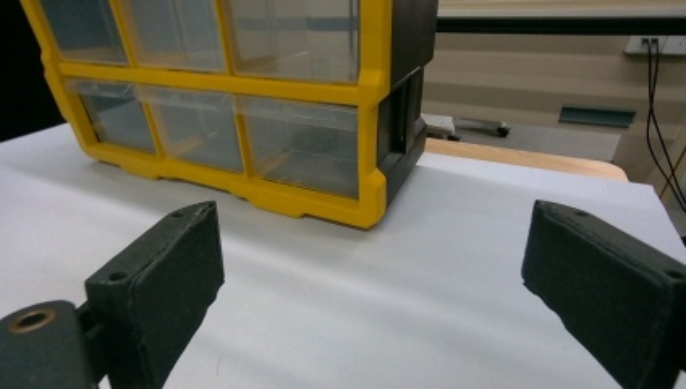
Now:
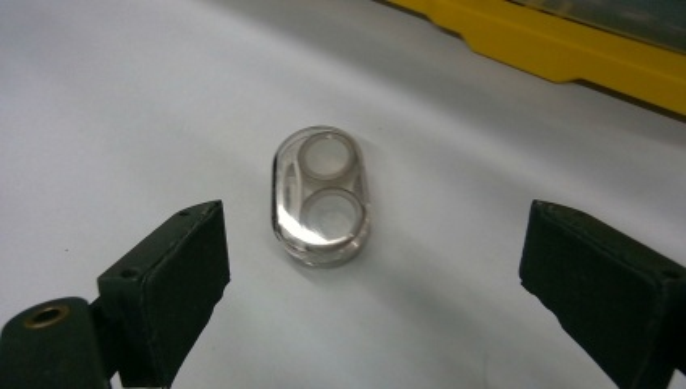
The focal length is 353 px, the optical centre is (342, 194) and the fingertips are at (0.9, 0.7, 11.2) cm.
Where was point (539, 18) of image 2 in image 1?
[284, 187]
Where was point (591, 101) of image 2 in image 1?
[313, 224]
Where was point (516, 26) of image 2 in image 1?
[269, 191]
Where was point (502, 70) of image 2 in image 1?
[270, 215]
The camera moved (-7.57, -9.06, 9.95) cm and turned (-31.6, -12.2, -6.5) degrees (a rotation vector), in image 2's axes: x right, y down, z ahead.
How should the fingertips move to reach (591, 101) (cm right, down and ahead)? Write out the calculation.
Same point in image 1: (313, 224)
Lens distortion: small
Corrected for the turn = (313, 224) rotated by (31.6, 12.2, 6.5) degrees = (400, 16)
Parallax in x = 400 - 591 = -191 px
Pixels from centre = 400 - 342 = 58 px
Depth = (focal length * move right - pixels from centre * move ahead) / parallax = (353 * (-7.57) - 58 * 9.95) / (-191) = (-2672.21 - 577.1) / (-191) = -3249.31 / (-191) = 17.0 cm
Right of the camera = (x - centre x) * depth / focal length = (591 - 342) * 17.0 / 353 = 12.0 cm
Down from the camera = (y - centre y) * depth / focal length = (101 - 194) * 17.0 / 353 = -4.5 cm
From the fingertips = (right, down, depth) - fingertips = (12.0, -4.5, 17.0) - (0.9, 0.7, 11.2) = (11.1, -5.2, 5.8) cm
If I closed now, would that point be between the fingertips? no
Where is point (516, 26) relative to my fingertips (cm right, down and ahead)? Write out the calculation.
Same point in image 1: (269, 191)
Lens distortion: small
Corrected for the turn = (269, 191) rotated by (31.6, 12.2, 6.5) degrees = (354, -31)
Parallax in x = 354 - 516 = -162 px
Pixels from centre = 354 - 342 = 12 px
Depth = (focal length * move right - pixels from centre * move ahead) / parallax = (353 * (-7.57) - 12 * 9.95) / (-162) = (-2672.21 - 119.4) / (-162) = -2791.61 / (-162) = 17.2 cm
Right of the camera = (x - centre x) * depth / focal length = (516 - 342) * 17.2 / 353 = 8.5 cm
Down from the camera = (y - centre y) * depth / focal length = (26 - 194) * 17.2 / 353 = -8.2 cm
From the fingertips = (right, down, depth) - fingertips = (8.5, -8.2, 17.2) - (0.9, 0.7, 11.2) = (7.6, -8.9, 6.0) cm
If I closed now, would that point be between the fingertips? no
